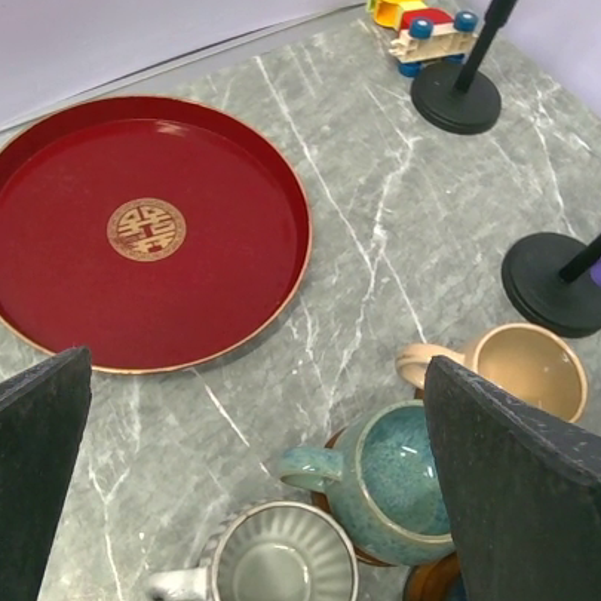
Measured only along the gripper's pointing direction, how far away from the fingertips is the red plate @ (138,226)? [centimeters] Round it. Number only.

31

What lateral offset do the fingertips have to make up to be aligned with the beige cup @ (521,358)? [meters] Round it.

right by 0.20

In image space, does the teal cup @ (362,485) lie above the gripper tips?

no

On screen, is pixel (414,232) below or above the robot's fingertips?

above

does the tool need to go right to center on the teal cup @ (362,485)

yes

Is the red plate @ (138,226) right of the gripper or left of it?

left

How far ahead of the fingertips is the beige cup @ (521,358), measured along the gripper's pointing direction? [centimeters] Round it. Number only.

18

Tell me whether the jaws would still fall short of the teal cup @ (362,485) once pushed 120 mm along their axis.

no

